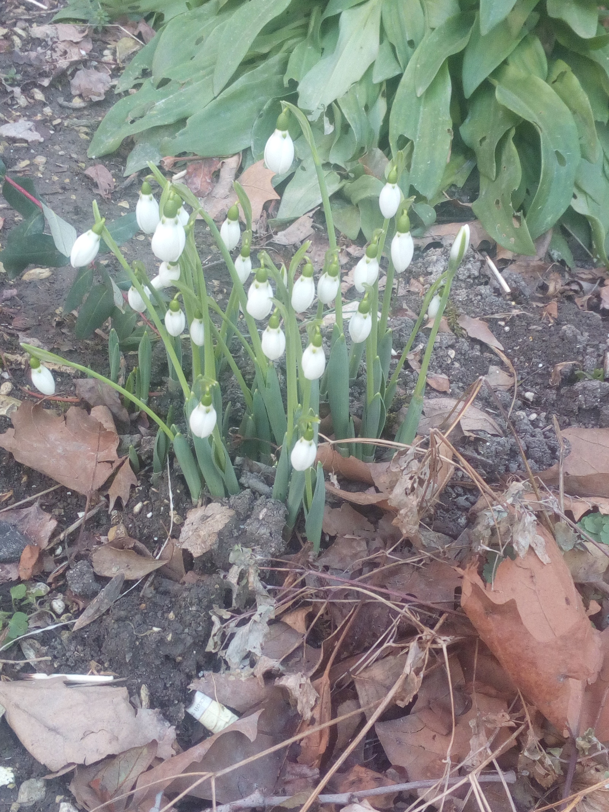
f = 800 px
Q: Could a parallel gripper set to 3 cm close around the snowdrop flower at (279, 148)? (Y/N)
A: Y
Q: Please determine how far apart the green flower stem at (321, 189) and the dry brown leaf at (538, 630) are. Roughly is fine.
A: 20 cm
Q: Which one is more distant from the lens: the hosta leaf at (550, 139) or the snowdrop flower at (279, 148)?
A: the hosta leaf
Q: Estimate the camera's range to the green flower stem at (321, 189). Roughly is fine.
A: 34 cm
